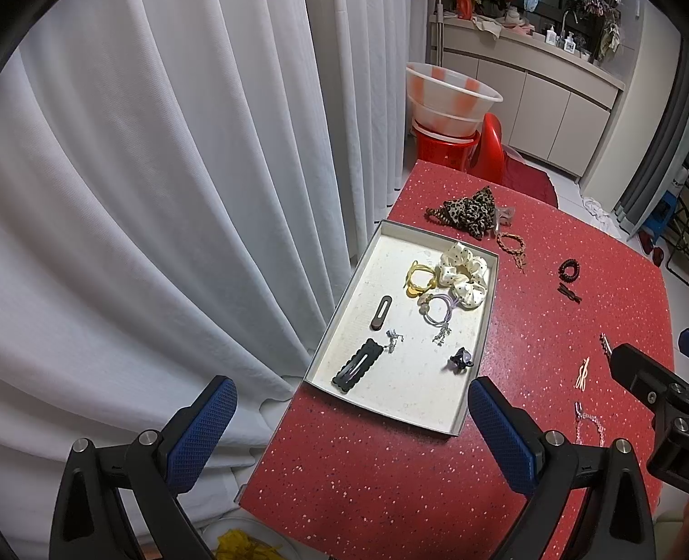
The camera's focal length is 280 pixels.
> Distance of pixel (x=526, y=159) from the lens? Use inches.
Approximately 58.4 inches.
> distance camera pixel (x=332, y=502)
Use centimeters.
The depth is 27.1 centimeters.
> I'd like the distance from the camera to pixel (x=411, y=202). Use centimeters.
53.1 centimeters, roughly.
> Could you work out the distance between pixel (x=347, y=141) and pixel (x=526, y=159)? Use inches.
Around 61.2 inches, point to point.
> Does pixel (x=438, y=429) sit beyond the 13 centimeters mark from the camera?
Yes.
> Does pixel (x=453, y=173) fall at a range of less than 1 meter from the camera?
Yes.
